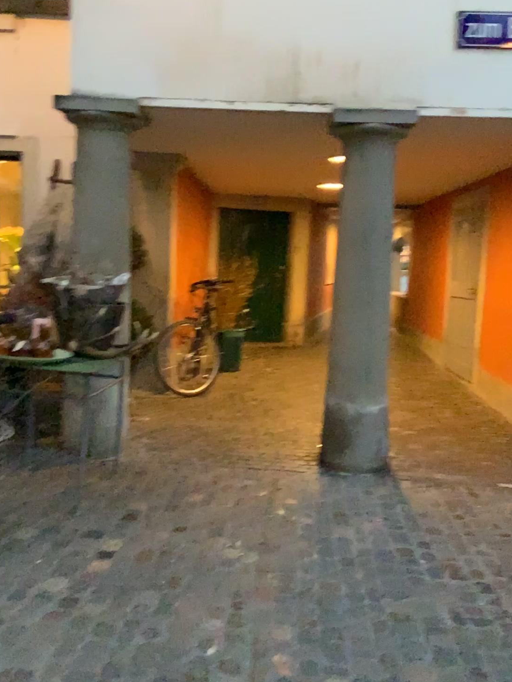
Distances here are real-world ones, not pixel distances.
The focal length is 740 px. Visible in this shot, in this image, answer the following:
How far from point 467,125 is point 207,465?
2.70m

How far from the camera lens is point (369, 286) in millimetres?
4626

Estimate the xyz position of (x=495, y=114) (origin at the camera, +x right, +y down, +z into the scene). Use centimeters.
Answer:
(146, -138, 447)

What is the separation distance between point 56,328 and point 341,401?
185 centimetres

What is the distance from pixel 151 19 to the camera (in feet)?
14.7

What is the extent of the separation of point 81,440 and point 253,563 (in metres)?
1.77

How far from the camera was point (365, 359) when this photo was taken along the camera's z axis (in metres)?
4.72

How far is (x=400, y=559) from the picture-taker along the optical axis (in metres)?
3.36

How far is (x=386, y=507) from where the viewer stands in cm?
405

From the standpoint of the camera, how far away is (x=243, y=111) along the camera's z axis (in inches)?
177

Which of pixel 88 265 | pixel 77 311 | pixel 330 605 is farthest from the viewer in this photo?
pixel 88 265

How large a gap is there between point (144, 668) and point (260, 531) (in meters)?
1.29

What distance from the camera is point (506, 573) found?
3.28 metres

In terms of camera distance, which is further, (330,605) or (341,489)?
(341,489)

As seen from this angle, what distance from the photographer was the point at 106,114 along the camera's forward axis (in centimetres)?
468

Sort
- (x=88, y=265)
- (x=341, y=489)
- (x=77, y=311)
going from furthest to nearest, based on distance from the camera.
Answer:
(x=88, y=265) → (x=341, y=489) → (x=77, y=311)

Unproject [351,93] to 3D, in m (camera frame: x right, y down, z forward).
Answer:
(0.58, -1.50, 4.46)

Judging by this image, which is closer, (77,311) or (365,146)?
(77,311)

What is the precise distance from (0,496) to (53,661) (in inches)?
57.2

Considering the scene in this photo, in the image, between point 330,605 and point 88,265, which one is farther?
point 88,265

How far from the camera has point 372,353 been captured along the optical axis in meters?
4.76

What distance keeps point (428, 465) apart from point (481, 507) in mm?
799

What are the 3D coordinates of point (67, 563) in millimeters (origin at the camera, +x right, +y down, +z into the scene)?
(-784, 926, 3127)
